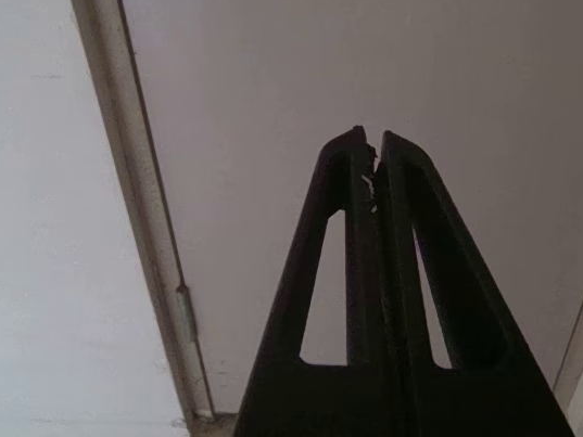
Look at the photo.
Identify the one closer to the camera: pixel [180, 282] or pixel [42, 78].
pixel [42, 78]
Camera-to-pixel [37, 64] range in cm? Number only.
74.4
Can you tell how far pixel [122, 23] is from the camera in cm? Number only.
72.7
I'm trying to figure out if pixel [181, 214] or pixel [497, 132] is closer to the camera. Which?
pixel [497, 132]
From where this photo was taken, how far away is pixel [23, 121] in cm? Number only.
80.3
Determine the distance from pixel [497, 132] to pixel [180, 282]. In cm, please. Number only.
49.7
